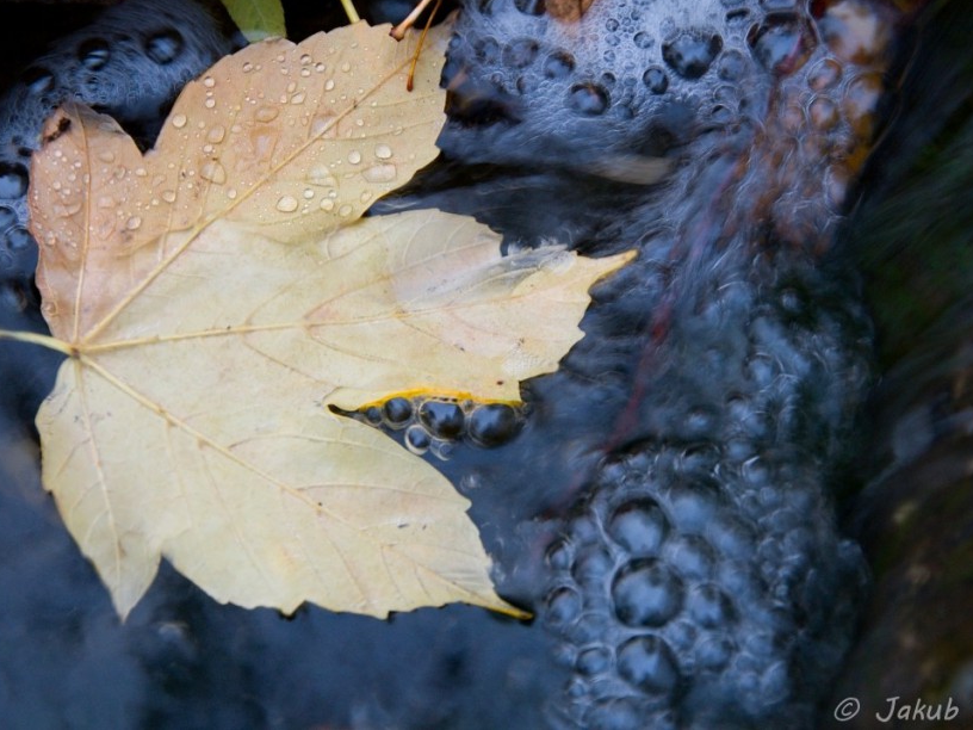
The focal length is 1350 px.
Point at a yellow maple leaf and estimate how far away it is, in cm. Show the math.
Location: (279, 333)
Edges: (274, 607), (284, 39)
Apparent size = √((284 − 274)² + (607 − 39)²) = 568 px
True size ≈ 11.2 cm
Distance from the camera = focal length × true size / apparent size = 1350 × 11.2 / 568 = 26.6 cm
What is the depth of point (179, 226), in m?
0.271
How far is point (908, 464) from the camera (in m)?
0.279
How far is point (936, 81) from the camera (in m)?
0.312
